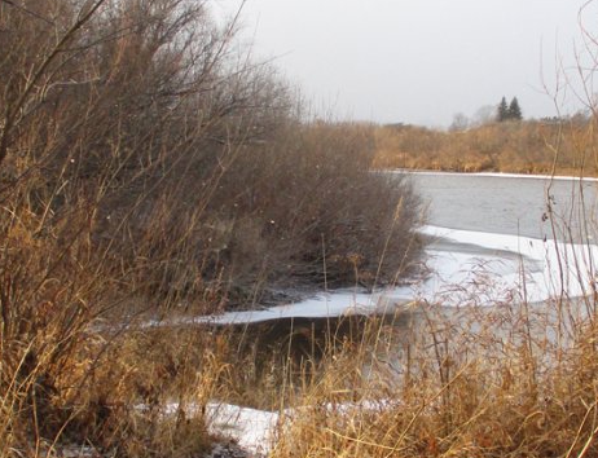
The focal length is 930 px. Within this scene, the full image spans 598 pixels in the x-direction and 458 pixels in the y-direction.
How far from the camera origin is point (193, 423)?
5.66 meters

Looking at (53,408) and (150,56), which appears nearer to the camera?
(53,408)

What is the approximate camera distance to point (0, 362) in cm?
509

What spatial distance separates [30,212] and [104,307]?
71 cm

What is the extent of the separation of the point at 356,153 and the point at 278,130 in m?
2.25

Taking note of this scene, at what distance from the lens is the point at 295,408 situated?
198 inches

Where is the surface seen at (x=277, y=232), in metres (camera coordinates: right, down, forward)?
(-0.45, 0.08, 20.03)

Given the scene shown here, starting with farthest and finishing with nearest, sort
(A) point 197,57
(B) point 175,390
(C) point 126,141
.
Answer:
(A) point 197,57, (C) point 126,141, (B) point 175,390

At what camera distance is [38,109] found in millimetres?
6450

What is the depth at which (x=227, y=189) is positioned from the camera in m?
20.1

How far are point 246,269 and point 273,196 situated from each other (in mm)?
3874

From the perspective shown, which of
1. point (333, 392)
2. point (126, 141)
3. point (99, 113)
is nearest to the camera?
point (333, 392)

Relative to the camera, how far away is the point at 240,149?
19.7m

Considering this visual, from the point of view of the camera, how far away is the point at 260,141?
69.6 ft

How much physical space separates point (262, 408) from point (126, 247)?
1.69m

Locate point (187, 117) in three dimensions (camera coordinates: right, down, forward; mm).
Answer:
(-1901, -1901, 16192)

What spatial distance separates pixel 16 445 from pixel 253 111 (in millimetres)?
16207

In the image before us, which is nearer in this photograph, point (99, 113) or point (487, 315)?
point (487, 315)

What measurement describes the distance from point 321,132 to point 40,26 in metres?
14.2

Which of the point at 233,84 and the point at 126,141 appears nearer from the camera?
the point at 126,141

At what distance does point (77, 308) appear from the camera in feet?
18.0

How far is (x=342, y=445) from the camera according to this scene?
167 inches

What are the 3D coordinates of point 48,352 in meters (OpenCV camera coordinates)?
(-1.39, 0.69, 5.24)
